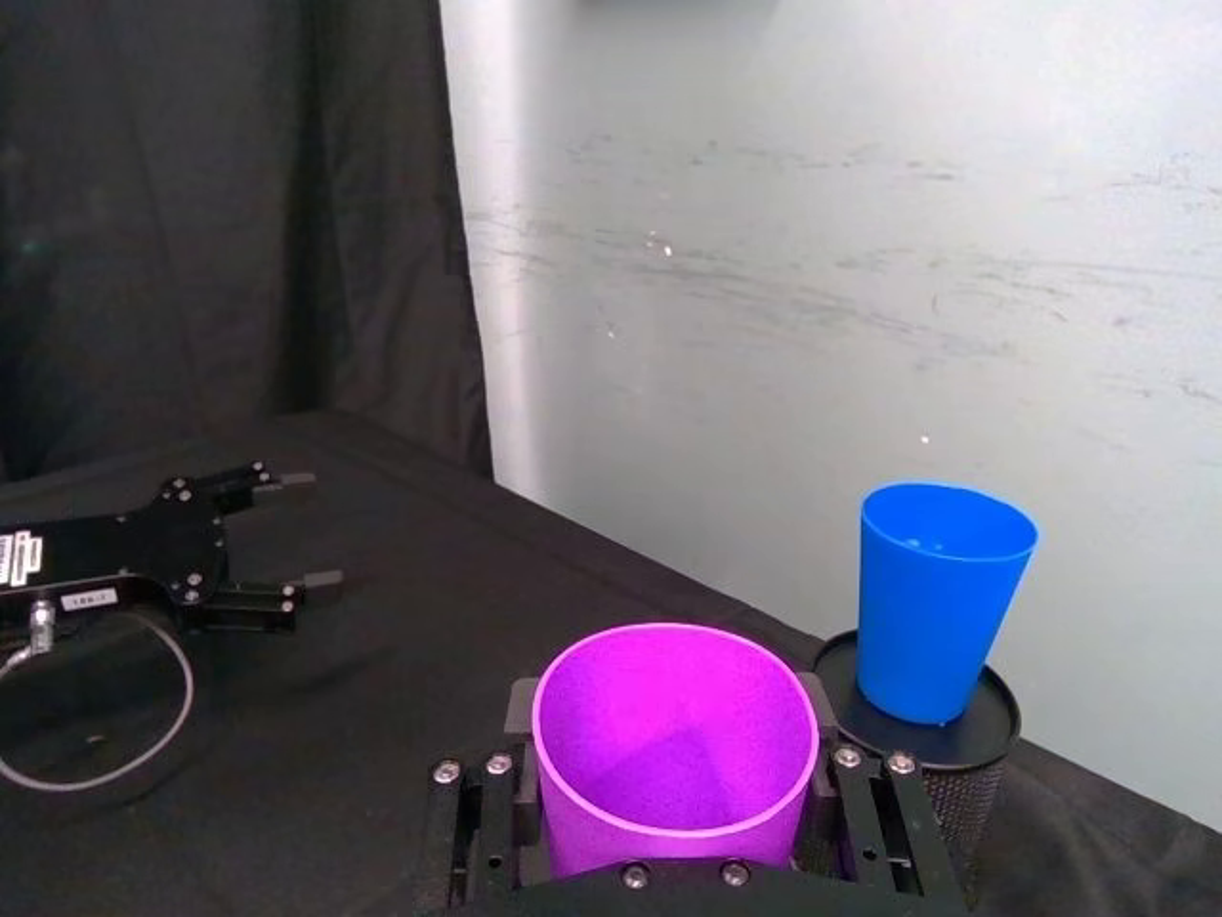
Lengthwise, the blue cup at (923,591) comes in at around 3.8 inches.
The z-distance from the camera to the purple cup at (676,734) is 6.5 inches.
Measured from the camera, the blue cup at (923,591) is 10.6 inches away.
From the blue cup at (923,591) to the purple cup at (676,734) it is 5.6 inches.
